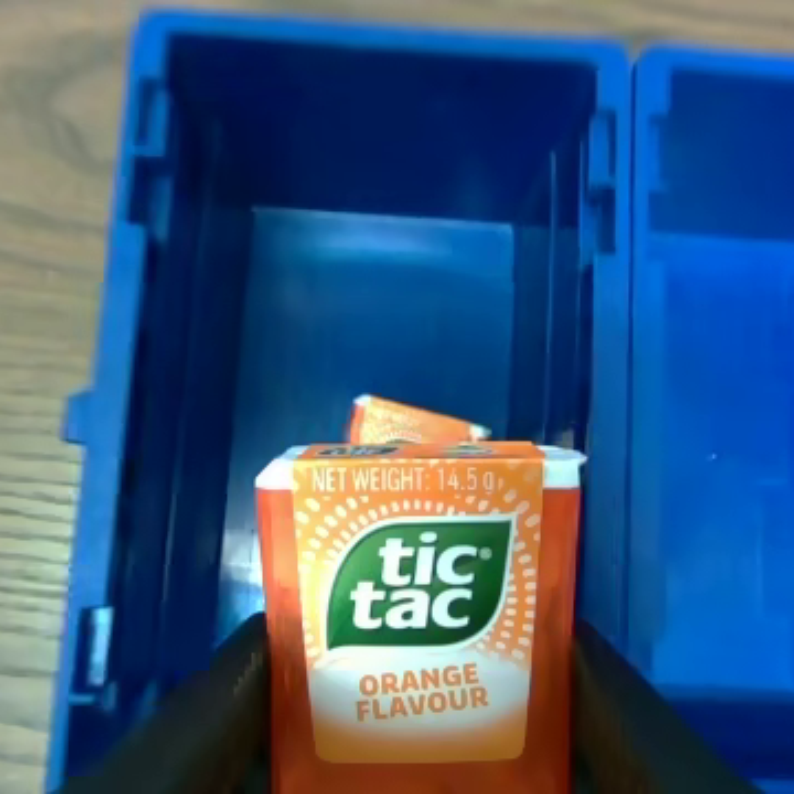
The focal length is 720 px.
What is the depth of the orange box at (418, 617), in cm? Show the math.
Physical span ≈ 3.3 cm
Endpoints: (267, 617), (572, 617)
Span in pixels = 572 − 267 = 305 px
Distance from the camera = focal length × physical span / span in pixels = 720 × 3.3 / 305 = 7.8 cm
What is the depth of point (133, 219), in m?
0.137
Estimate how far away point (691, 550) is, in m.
0.206
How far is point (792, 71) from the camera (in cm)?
14.3
